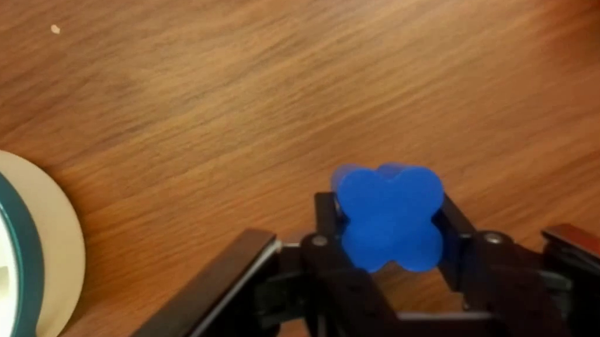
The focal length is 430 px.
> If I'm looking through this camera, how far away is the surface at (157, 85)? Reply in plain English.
The surface at (157, 85) lies at roughly 242 mm from the camera.
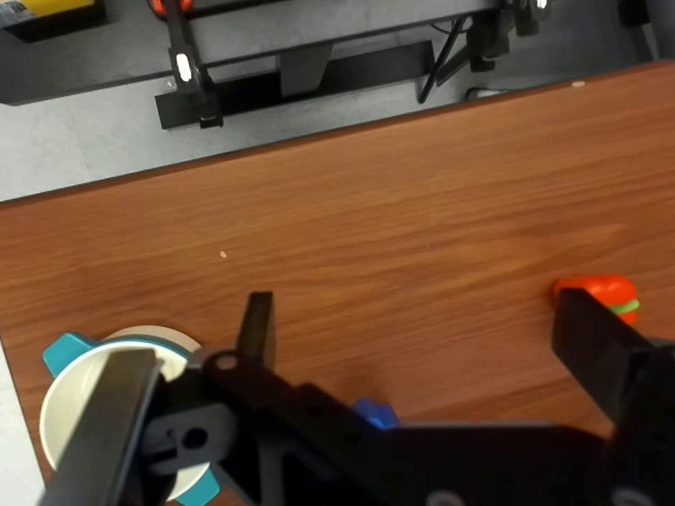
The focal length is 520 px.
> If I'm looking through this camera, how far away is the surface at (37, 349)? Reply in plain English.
The surface at (37, 349) lies at roughly 416 mm from the camera.
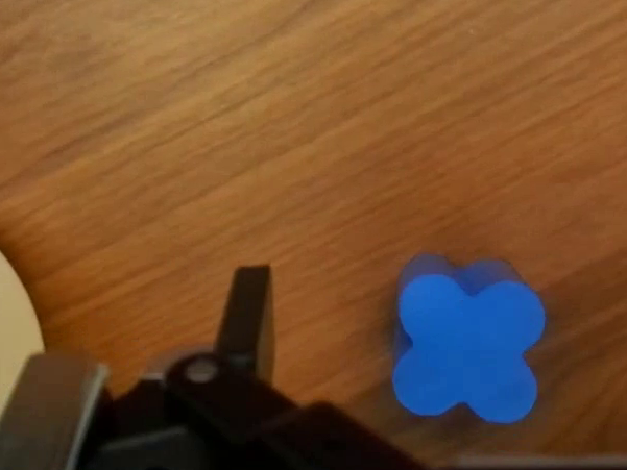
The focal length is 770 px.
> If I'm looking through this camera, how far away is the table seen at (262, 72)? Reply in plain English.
The table seen at (262, 72) lies at roughly 237 mm from the camera.
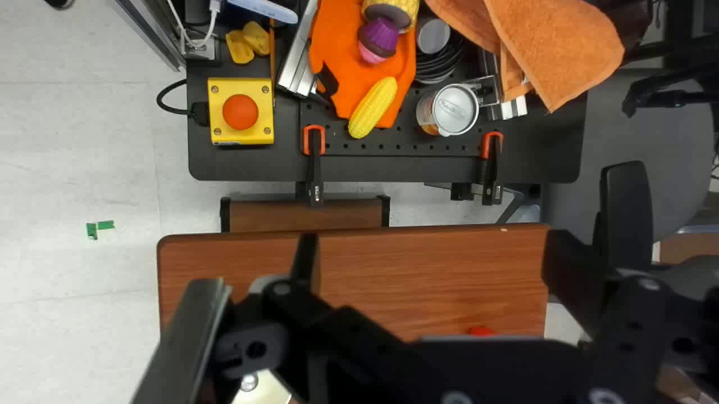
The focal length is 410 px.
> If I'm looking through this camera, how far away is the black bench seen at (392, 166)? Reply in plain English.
The black bench seen at (392, 166) lies at roughly 598 mm from the camera.
